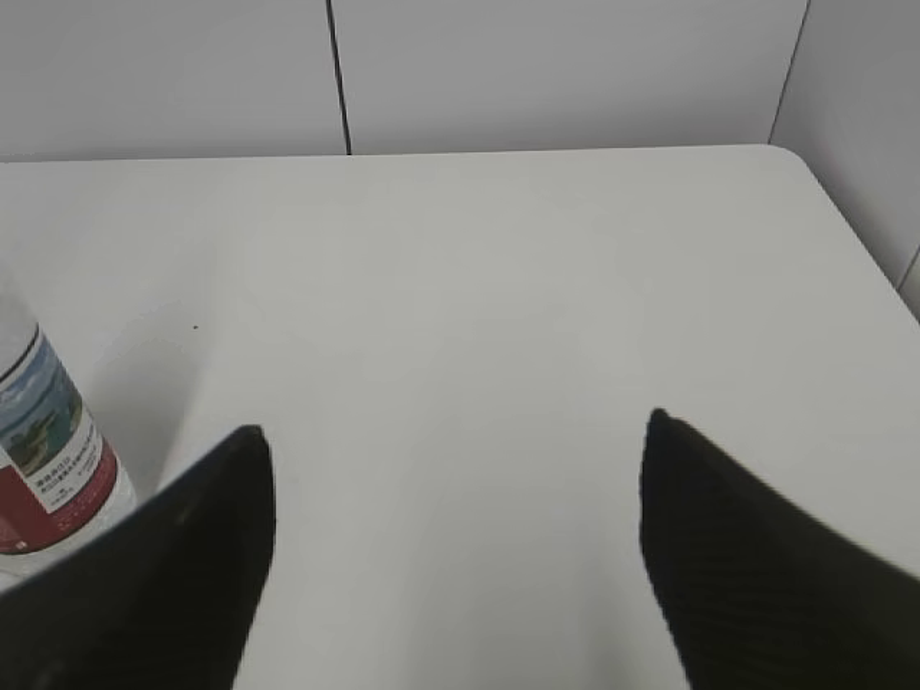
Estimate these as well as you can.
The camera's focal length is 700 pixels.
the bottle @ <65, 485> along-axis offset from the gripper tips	14.2 cm.
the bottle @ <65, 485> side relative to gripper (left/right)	Left.
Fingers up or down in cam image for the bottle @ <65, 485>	Down.
